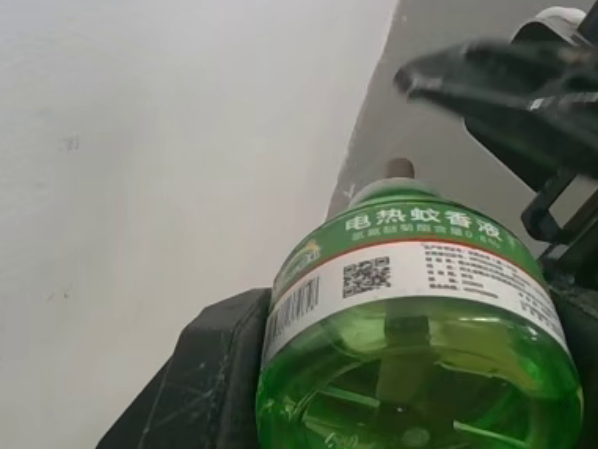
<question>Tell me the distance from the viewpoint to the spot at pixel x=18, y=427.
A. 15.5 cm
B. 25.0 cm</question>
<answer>B. 25.0 cm</answer>
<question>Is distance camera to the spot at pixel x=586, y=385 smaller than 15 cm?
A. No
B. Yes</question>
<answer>B. Yes</answer>
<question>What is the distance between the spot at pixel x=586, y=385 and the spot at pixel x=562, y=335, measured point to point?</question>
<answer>0.7 cm.</answer>
